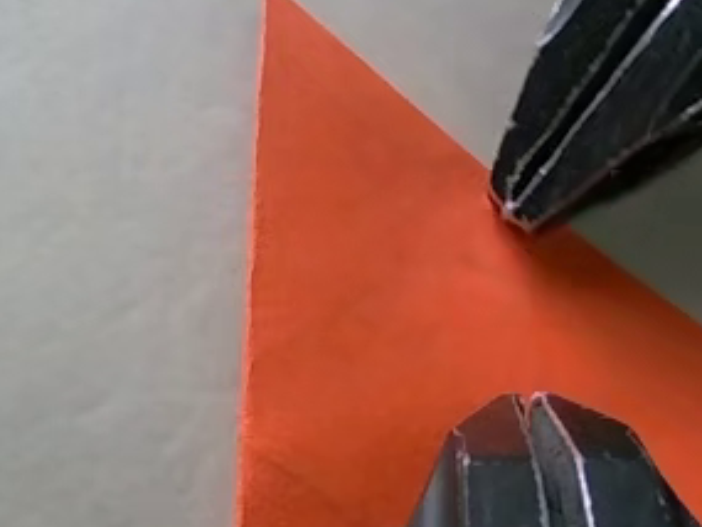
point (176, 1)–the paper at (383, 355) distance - 67 millimeters
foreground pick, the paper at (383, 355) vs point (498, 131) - The paper at (383, 355)
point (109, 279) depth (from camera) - 115 millimeters
